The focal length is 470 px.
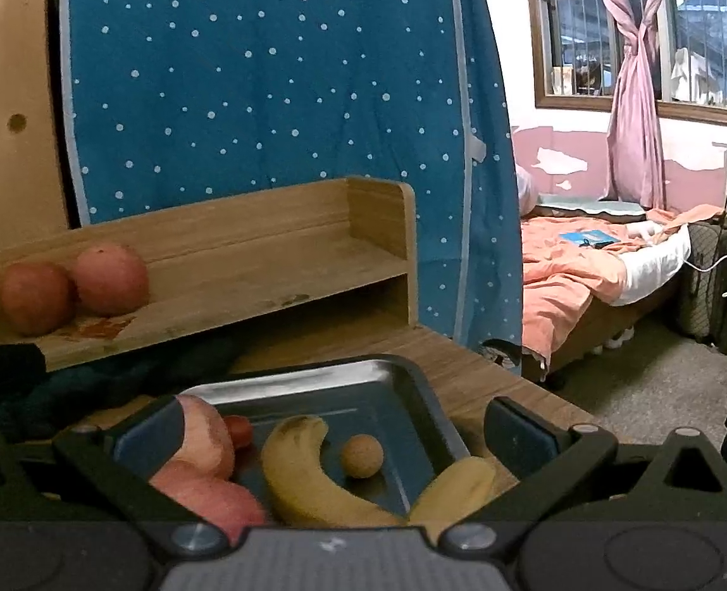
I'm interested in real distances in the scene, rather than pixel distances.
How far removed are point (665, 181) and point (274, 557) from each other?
8.450 feet

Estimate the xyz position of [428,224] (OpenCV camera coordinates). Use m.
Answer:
(0.077, -0.084, 0.548)

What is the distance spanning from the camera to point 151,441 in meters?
0.101

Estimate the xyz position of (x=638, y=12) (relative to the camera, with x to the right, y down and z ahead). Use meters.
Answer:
(1.480, -1.470, 1.823)

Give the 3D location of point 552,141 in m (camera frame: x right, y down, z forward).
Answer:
(1.150, -0.919, 2.567)

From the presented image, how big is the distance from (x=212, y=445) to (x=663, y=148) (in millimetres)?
2511

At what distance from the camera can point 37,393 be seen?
293 millimetres

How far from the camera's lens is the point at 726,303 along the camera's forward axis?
1561 mm

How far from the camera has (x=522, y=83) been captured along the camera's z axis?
100.71 inches

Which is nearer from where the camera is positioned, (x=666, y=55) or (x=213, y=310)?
(x=213, y=310)

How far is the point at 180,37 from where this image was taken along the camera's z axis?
1.218 ft

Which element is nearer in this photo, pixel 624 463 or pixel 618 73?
pixel 624 463

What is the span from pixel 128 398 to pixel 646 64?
259.1 centimetres

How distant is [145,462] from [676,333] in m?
2.246

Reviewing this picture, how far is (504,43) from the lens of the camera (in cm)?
251.5

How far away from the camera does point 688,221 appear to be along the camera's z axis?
168.3cm

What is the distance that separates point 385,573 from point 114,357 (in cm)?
35.3

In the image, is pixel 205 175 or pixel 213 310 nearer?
pixel 213 310

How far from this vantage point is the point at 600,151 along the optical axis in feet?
7.530

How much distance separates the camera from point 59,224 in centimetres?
37.1

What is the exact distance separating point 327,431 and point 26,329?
25.9cm

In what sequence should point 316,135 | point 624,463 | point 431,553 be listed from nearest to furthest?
1. point 431,553
2. point 624,463
3. point 316,135

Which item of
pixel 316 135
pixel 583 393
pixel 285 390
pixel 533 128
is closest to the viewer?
pixel 285 390
